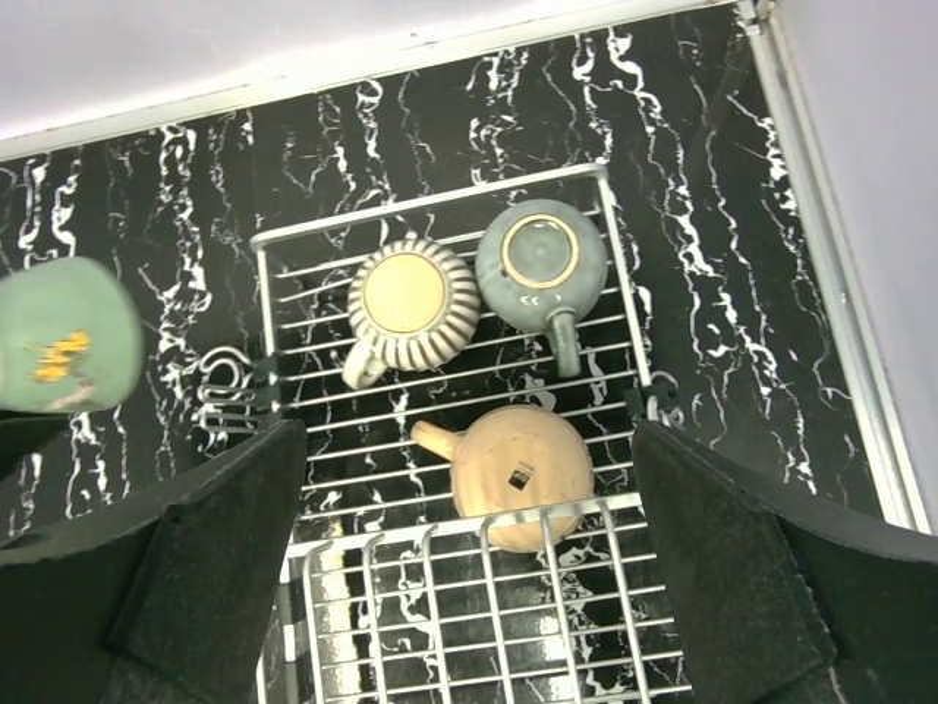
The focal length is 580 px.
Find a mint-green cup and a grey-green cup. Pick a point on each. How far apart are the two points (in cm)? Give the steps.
Mint-green cup: at (69, 321), depth ≈ 30.1 cm
Grey-green cup: at (543, 253), depth ≈ 39.7 cm
Difference in the image plane ≈ 26.7 cm
Depth difference = 39.7 - 30.1 = 9.6 cm
Straight-line distance = √(difference in the image plane² + depth difference²) = √(26.7² + 9.6²) = 28.4 cm
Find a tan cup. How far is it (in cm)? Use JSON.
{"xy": [519, 458], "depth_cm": 37.4}
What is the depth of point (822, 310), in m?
0.496
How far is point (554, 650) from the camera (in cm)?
47.3
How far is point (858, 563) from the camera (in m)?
0.062
